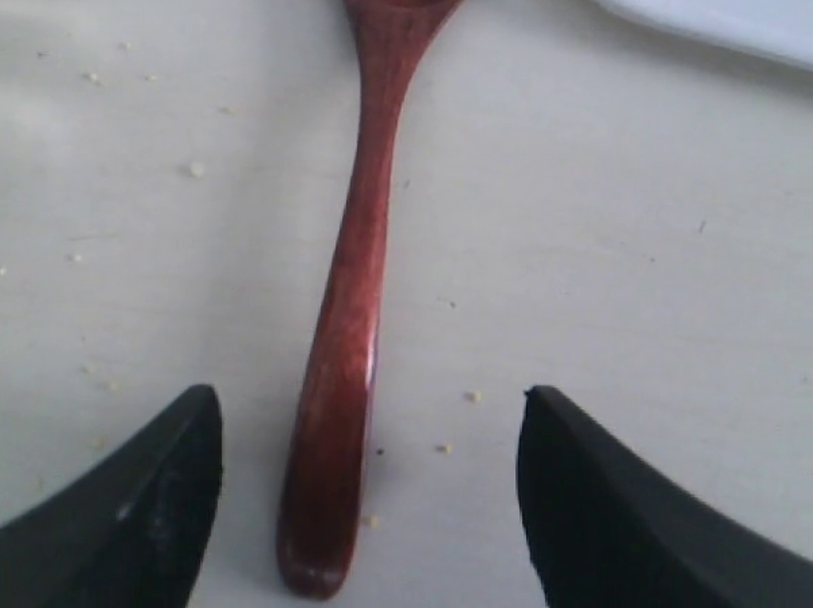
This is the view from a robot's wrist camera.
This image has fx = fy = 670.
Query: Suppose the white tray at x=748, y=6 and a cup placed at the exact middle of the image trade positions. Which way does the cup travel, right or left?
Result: right
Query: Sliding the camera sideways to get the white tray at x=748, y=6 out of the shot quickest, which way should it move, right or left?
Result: left
